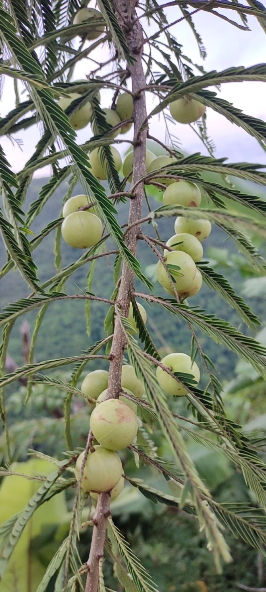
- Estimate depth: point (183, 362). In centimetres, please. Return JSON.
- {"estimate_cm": 38.1}
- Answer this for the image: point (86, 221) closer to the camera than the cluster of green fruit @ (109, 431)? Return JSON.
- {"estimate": false}
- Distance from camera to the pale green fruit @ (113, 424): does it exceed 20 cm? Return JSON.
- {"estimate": true}
